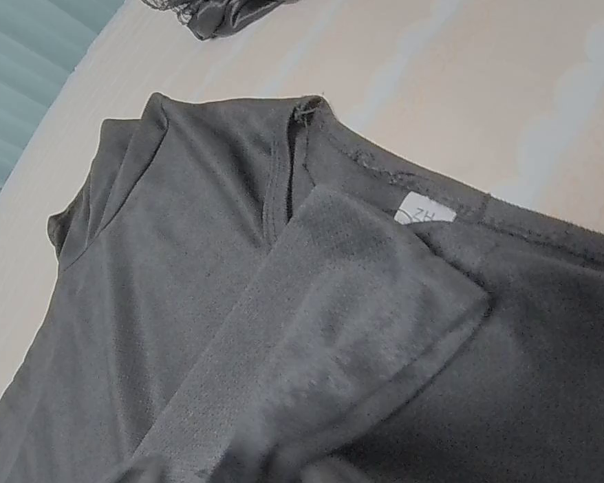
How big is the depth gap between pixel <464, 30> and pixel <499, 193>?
3.5 cm
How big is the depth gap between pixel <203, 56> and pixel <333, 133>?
13.6 cm
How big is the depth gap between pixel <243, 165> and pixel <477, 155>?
6.1 cm
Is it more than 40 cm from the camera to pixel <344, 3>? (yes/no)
no
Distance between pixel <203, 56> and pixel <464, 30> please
23.0 cm
